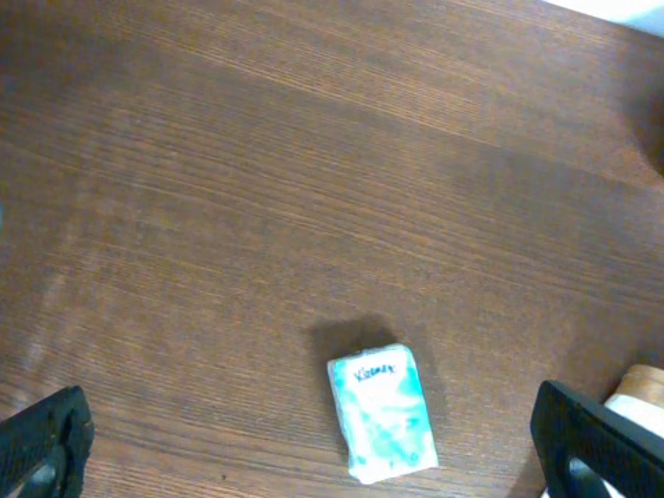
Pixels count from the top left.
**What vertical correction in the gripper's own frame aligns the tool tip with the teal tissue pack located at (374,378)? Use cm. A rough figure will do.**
12 cm down

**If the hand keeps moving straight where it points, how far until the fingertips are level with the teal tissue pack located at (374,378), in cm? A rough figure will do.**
about 15 cm

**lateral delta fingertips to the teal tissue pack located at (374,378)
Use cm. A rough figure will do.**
4 cm to the right

